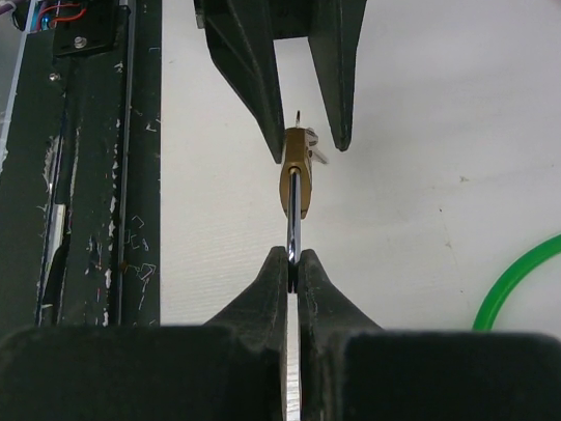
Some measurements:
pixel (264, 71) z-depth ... 18 centimeters
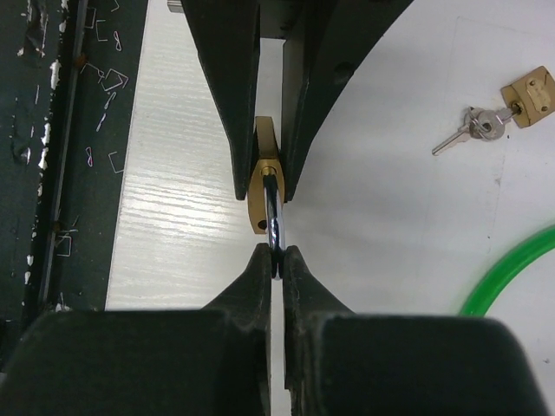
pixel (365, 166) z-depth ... 21 centimeters
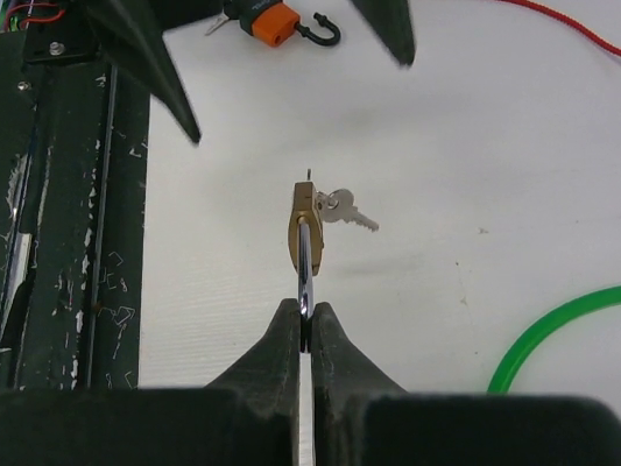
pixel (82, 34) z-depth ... 46 centimeters
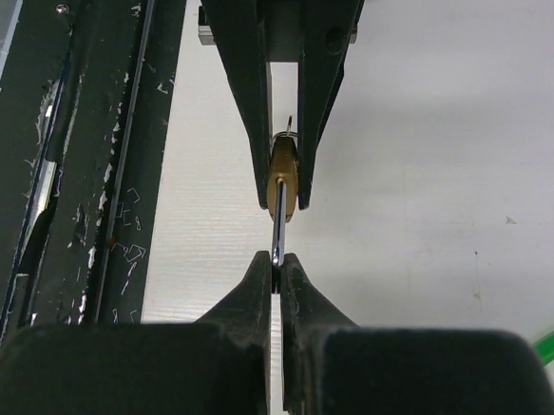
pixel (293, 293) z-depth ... 10 centimeters
